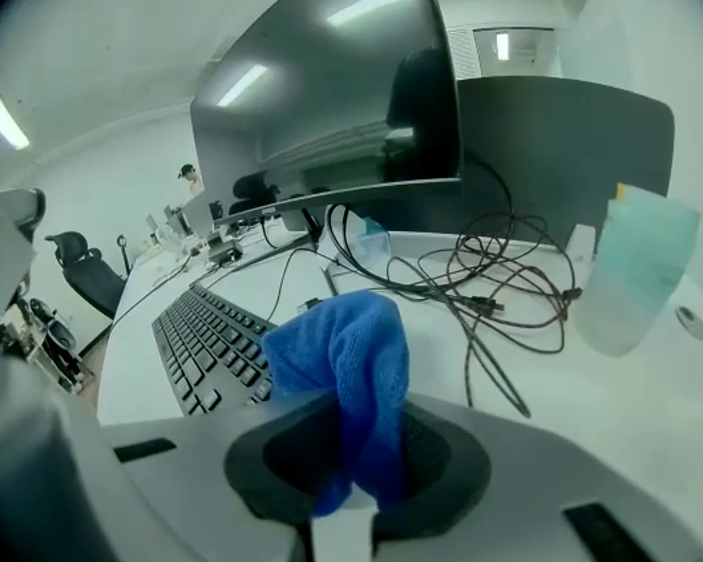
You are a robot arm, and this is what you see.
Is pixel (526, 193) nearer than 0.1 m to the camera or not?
no
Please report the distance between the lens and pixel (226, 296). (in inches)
13.7 in
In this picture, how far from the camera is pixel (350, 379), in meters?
0.091 m
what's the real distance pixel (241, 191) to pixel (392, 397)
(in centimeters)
44.6 cm
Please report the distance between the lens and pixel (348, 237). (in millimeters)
302 mm
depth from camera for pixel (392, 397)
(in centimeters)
8.2 cm
